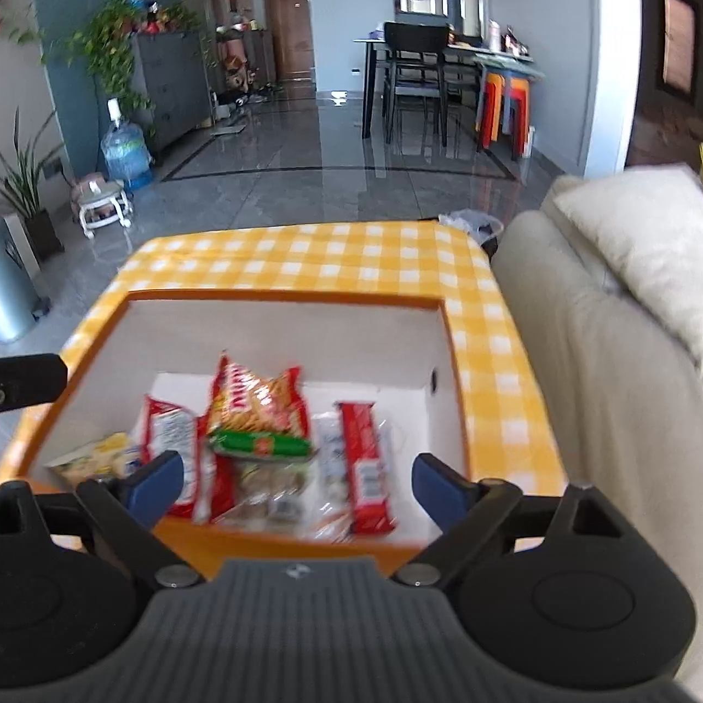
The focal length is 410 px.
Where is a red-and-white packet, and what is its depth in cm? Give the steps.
Position in the image: (367, 479)
Endpoints: (347, 469), (382, 465)
Size in pixels = √((382 − 347)² + (469 − 465)²) = 35 px
True size ≈ 2.7 cm
Distance = focal length × true size ÷ size in pixels = 410 × 2.7 ÷ 35 = 31.6 cm
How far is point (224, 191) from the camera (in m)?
1.954
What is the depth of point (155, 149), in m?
2.346
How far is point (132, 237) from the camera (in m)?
1.677
